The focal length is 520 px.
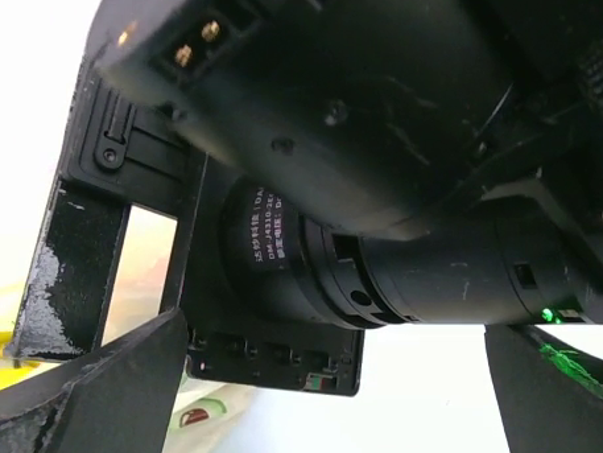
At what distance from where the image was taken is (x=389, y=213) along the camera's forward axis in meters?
0.08

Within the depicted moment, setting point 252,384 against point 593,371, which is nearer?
point 593,371

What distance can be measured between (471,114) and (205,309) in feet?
0.35

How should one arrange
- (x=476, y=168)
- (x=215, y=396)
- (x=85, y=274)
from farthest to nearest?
(x=215, y=396)
(x=85, y=274)
(x=476, y=168)

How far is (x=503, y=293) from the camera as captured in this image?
0.10m

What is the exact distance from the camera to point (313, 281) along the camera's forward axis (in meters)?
0.13

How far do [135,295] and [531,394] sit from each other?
39.8 cm

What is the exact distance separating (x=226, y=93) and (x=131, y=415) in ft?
0.26

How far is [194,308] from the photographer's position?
15.1cm

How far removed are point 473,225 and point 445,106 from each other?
4.2cm

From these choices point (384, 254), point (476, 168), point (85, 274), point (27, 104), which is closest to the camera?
point (476, 168)

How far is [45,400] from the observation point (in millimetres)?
84

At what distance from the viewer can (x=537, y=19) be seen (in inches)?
2.42

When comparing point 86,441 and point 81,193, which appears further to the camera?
point 81,193

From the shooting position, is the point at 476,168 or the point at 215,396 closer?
the point at 476,168

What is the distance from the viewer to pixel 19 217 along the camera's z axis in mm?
645

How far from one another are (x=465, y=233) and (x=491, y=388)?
1.408 feet

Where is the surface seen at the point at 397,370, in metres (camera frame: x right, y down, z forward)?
(0.094, 0.140, 0.490)

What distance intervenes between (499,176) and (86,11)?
692mm

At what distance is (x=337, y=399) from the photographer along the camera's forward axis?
47.5 centimetres

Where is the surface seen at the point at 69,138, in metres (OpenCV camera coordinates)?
(-0.066, -0.025, 0.152)

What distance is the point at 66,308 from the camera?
148mm

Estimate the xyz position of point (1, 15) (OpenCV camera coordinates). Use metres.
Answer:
(-0.311, -0.219, 0.567)
